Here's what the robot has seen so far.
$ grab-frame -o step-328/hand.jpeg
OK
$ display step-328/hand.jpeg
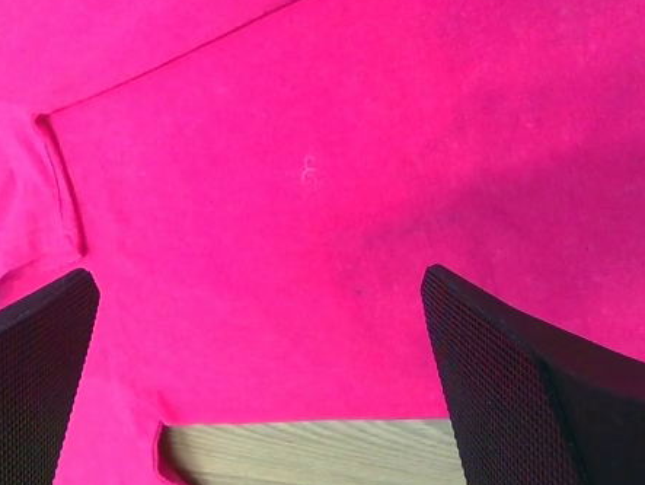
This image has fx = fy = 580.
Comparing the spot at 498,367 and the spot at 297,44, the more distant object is the spot at 297,44.
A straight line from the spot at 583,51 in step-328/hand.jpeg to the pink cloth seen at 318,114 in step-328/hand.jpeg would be 0.108 meters long.
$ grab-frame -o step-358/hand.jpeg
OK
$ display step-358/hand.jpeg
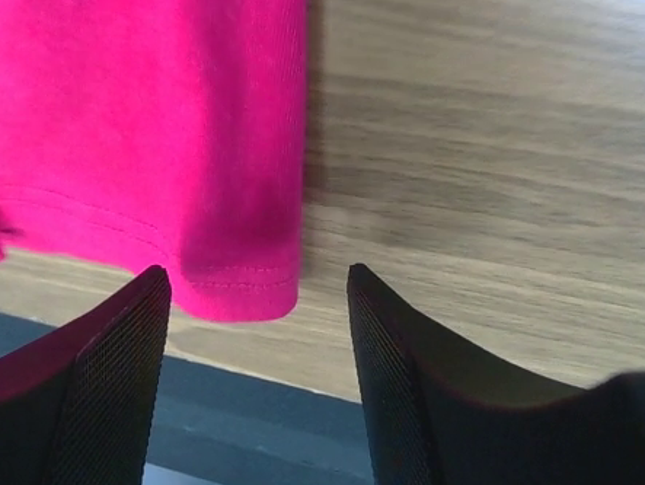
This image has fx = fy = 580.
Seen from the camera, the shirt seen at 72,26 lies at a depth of 0.125 meters.
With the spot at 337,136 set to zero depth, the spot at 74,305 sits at 0.086 meters.
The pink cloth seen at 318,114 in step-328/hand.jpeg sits 0.258 meters from the camera.
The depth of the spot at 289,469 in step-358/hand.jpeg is 0.291 meters.
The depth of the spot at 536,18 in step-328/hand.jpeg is 0.209 meters.
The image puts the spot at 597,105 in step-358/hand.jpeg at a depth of 0.119 meters.
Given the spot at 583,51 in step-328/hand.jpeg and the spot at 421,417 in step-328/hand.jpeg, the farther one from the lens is the spot at 421,417 in step-328/hand.jpeg.
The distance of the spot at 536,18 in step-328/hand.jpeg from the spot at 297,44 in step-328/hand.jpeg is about 0.100 meters.
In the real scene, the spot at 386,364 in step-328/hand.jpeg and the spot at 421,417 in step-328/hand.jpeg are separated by 0.028 meters, point to point.
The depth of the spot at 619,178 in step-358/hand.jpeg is 0.130 meters.
